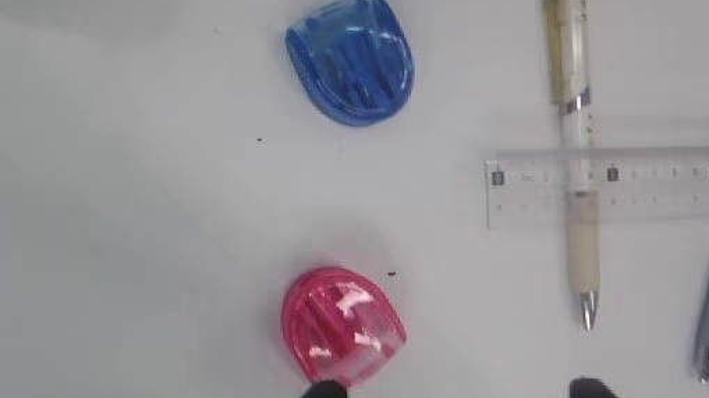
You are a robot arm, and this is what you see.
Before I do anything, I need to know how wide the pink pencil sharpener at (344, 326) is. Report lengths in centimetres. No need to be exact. 4 centimetres
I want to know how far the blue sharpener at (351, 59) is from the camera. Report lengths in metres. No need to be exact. 0.22 metres
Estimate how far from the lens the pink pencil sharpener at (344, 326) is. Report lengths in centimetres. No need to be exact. 23 centimetres
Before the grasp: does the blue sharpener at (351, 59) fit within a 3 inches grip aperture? Yep
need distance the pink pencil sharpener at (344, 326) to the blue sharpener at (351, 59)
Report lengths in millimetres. 88 millimetres
